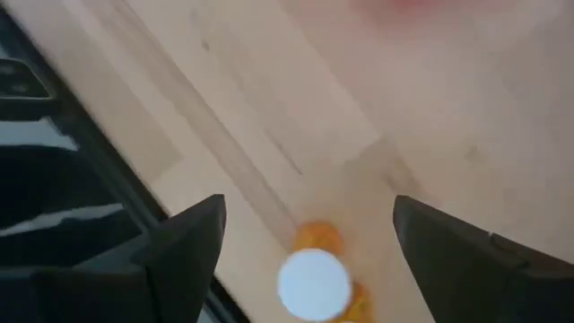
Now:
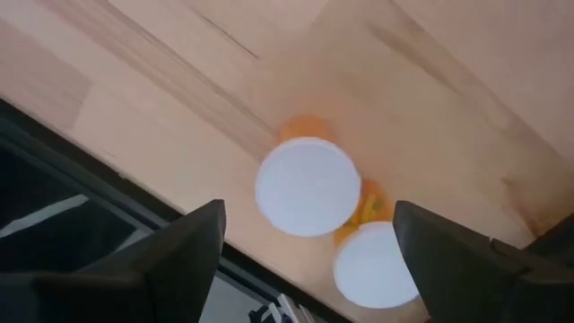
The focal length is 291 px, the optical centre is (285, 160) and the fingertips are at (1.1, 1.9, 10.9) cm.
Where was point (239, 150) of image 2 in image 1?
[268, 233]
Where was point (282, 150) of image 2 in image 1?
[300, 255]
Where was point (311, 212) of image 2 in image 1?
[313, 301]
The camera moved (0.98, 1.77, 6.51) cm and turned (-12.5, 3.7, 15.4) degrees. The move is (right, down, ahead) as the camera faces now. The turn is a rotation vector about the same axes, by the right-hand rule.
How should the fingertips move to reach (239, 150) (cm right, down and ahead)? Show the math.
In image 1: (268, 233)
Lens distortion: small
With the camera's turn undone = (268, 233) rotated by (12.5, -3.7, -15.4) degrees = (261, 173)
Shift in y = 173 - 150 = 23 px
Pixels from centre = 173 - 160 = 13 px
Depth = (focal length * move down - pixels from centre * move ahead) / shift = (291 * 1.77 - 13 * 6.51) / 23 = (515.07 - 84.63) / 23 = 430.44 / 23 = 18.7 cm
Right of the camera = (x - centre x) * depth / focal length = (239 - 285) * 18.7 / 291 = -3.0 cm
Down from the camera = (y - centre y) * depth / focal length = (150 - 160) * 18.7 / 291 = -0.6 cm
From the fingertips = (right, down, depth) - fingertips = (-3.0, -0.6, 18.7) - (1.1, 1.9, 10.9) = (-4.1, -2.5, 7.8) cm
Between the fingers? no
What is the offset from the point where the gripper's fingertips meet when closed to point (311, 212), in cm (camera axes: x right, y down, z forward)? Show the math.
In image 1: (313, 301)
Lens distortion: small
With the camera's turn undone = (313, 301) rotated by (12.5, -3.7, -15.4) degrees = (318, 220)
Shift in y = 220 - 212 = 8 px, too small to triangulate
Estimated depth: about 13.1 cm
Right of the camera = (x - centre x) * depth / focal length = (311 - 285) * 13.1 / 291 = 1.2 cm
Down from the camera = (y - centre y) * depth / focal length = (212 - 160) * 13.1 / 291 = 2.3 cm
From the fingertips = (right, down, depth) - fingertips = (1.2, 2.3, 13.1) - (1.1, 1.9, 10.9) = (0.1, 0.4, 2.2) cm
Between the fingers? no
